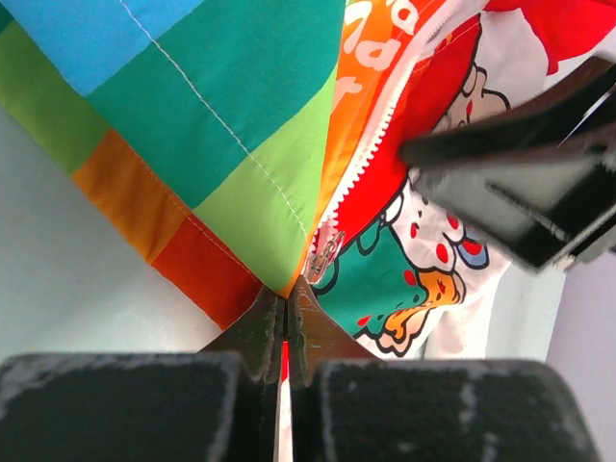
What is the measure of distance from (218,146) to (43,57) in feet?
0.158

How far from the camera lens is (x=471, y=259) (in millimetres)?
267

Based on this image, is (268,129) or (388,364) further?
(268,129)

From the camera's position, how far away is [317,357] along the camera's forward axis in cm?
7.7

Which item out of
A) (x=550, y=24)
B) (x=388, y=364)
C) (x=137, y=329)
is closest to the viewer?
(x=388, y=364)

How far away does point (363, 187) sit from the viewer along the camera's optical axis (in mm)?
212

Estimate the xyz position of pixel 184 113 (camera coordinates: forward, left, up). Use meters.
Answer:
(0.094, 0.029, 0.027)

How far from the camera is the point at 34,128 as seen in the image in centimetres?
10.1

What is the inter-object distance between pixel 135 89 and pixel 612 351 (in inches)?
37.13

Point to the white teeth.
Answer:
[382, 125]

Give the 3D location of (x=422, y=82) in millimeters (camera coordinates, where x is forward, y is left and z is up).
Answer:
(243, -66, 87)

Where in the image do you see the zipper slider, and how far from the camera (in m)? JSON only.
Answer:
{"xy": [322, 258], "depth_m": 0.184}

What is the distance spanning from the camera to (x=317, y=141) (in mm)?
110

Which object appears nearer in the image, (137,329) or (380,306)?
(137,329)

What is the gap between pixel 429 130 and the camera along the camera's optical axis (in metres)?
0.248

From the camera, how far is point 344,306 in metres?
0.205

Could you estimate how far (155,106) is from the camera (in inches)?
3.61

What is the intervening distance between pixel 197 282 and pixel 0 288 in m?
0.054

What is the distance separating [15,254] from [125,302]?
35mm
